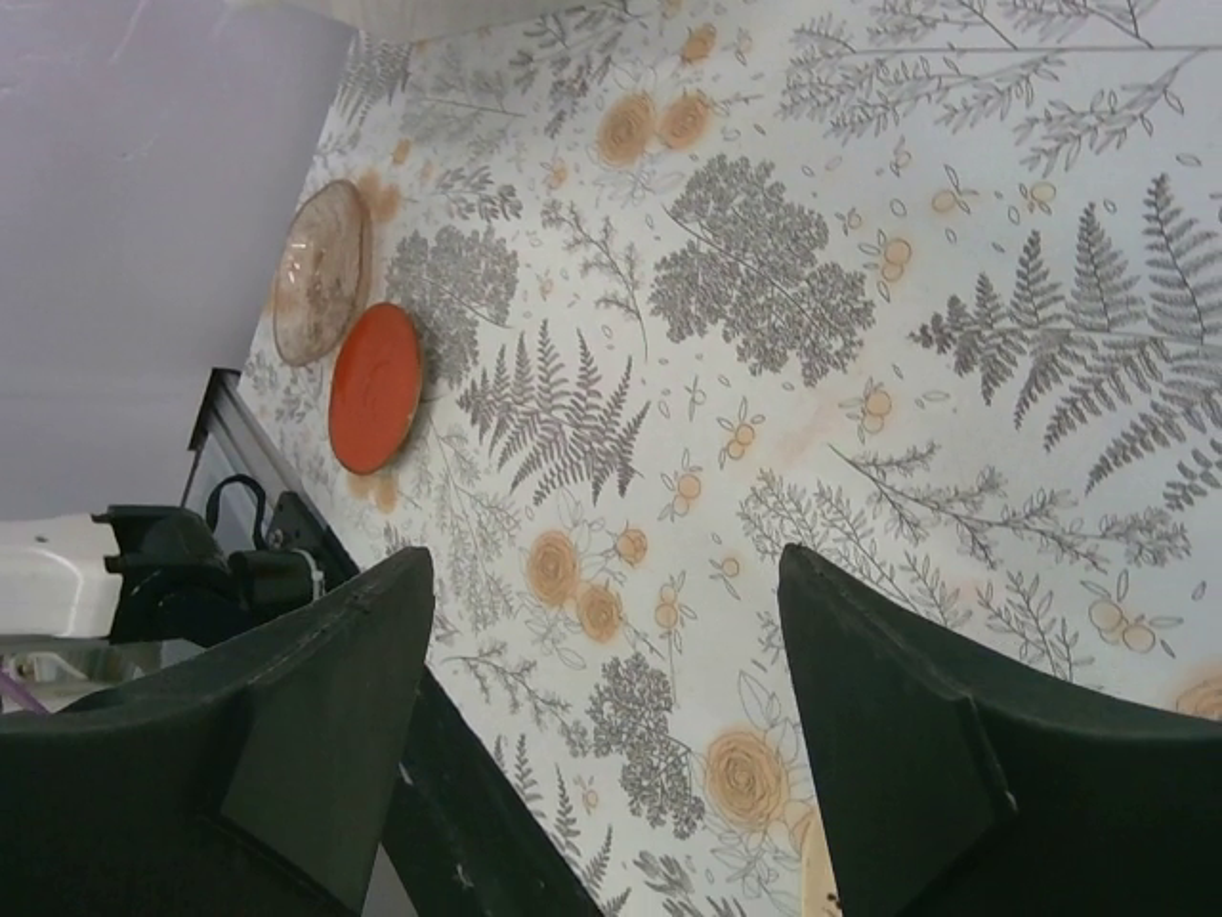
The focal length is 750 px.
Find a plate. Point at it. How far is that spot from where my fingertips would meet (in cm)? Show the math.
Where the fingertips would meet: at (604, 563), depth ≈ 14.9 cm
Plate: at (375, 383), depth ≈ 52.3 cm
Ahead = object depth − fingertip depth = 52.3 − 14.9 = 37.4 cm
Right of the fingertips ≈ -16.4 cm
Down from the fingertips ≈ -7.8 cm
Total distance = √(ahead² + right² + down²) = √(37.4² + (-16.4)² + (-7.8)²) = 41.6 cm
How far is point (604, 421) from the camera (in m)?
0.389
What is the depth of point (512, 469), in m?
0.433
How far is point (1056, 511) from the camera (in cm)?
24.6
